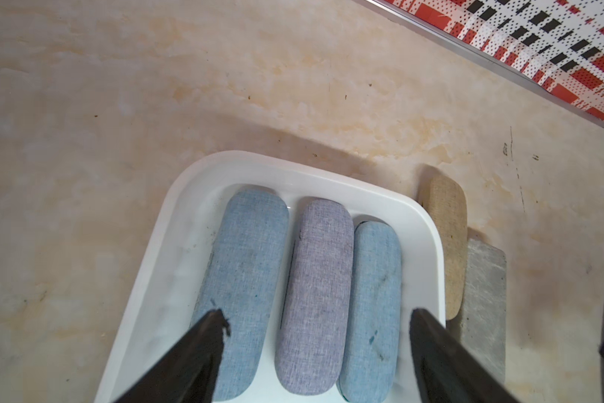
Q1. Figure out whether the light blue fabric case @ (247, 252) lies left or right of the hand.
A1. left

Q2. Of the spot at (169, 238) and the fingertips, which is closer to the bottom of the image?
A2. the fingertips

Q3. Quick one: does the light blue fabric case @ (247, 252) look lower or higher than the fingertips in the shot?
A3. higher

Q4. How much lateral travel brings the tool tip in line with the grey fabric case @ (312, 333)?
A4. left 0.1 cm

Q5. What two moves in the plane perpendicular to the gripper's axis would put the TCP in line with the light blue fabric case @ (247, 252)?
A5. left 5.7 cm / down 6.2 cm

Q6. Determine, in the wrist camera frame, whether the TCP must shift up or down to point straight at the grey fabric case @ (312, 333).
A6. down

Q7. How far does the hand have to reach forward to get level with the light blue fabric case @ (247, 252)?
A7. about 10.5 cm

